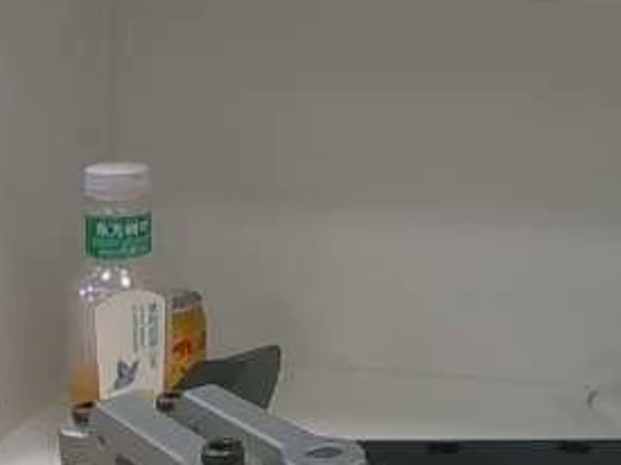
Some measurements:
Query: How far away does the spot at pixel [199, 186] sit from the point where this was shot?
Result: around 800 mm
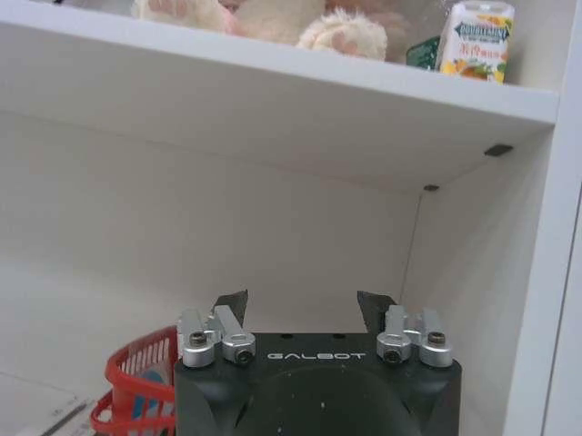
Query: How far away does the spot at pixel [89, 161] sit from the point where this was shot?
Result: around 459 mm
